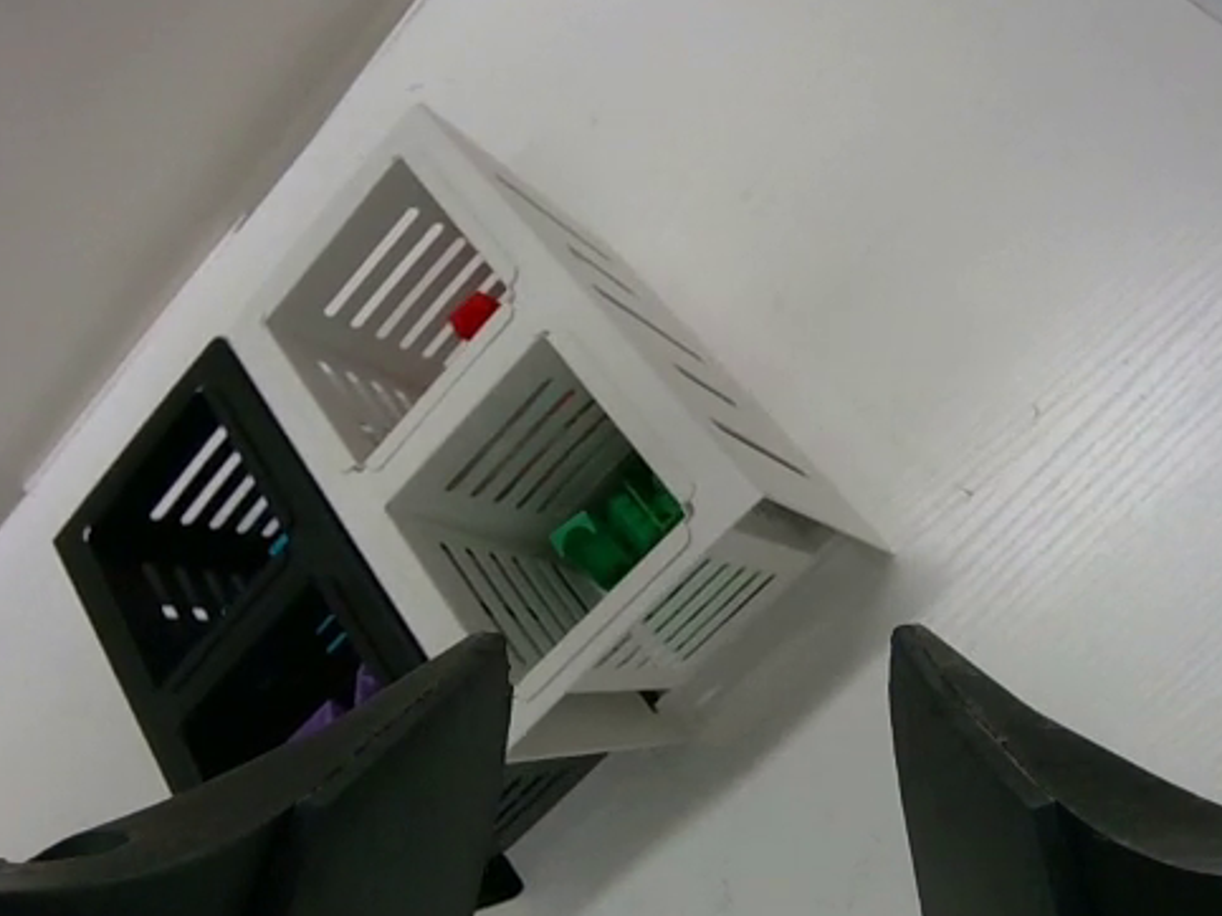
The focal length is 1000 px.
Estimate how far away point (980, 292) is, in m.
0.37
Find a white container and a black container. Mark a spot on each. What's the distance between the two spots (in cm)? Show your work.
White container: at (451, 451), depth: about 30.5 cm
Black container: at (236, 608), depth: about 32.4 cm
Offset in the image plane: about 9.1 cm
Depth offset = 32.4 - 30.5 = 1.9 cm
Total distance = sqrt(offset in the image plane^2 + depth offset^2) = sqrt(9.1^2 + 1.9^2) = 9.3 cm
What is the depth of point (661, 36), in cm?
45.0
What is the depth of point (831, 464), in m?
0.39
